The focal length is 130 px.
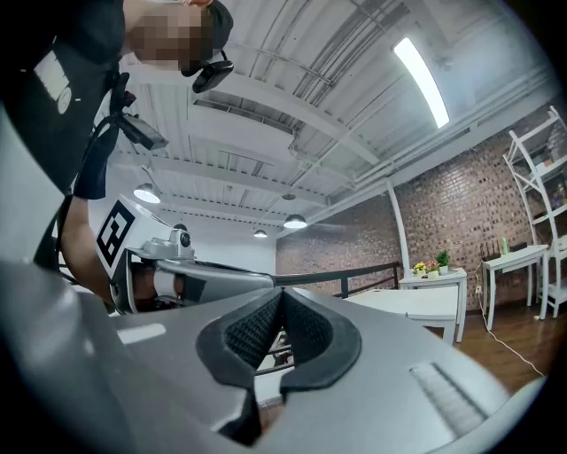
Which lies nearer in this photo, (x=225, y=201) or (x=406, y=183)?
(x=406, y=183)

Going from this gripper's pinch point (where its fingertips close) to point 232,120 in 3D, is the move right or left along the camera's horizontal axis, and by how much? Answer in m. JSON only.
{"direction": "left", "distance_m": 0.589}

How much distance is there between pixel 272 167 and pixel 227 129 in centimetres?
130.7

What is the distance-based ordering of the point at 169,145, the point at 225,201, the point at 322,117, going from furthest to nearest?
1. the point at 225,201
2. the point at 169,145
3. the point at 322,117

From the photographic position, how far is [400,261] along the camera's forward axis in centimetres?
184.0

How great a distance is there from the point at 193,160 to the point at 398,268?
427.3 centimetres

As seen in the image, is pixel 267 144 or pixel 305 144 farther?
pixel 305 144

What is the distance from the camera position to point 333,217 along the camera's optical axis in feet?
11.338

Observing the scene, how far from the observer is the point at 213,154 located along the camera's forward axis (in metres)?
2.147

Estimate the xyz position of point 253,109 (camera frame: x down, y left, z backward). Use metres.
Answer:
(-1.504, 0.406, -1.412)

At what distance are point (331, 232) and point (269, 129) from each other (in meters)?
2.826

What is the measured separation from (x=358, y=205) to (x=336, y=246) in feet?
3.789

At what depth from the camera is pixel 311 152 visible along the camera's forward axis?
2162 mm

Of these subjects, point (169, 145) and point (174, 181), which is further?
point (174, 181)

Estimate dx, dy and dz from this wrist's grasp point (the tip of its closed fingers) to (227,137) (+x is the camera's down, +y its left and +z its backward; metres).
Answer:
(-1.169, 0.735, -1.366)

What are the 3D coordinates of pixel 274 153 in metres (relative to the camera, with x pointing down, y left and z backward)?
(-1.014, 0.153, -1.790)

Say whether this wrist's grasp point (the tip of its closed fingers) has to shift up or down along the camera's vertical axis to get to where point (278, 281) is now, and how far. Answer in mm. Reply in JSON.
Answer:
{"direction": "down", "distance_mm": 342}

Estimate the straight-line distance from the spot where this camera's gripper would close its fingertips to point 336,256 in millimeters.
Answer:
3419

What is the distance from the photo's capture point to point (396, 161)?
1.701 metres

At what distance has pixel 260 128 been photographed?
4.557 ft

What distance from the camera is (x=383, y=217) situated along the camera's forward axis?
223.9 centimetres

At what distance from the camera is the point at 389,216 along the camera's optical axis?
212.5 cm

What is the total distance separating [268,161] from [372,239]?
2417mm

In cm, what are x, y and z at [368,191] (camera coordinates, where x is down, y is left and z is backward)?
(-68.6, -171.3, -245.6)

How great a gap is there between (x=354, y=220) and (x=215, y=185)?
3.509 m

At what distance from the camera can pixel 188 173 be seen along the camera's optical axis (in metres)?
2.131

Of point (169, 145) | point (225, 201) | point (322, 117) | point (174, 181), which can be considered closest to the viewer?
point (322, 117)
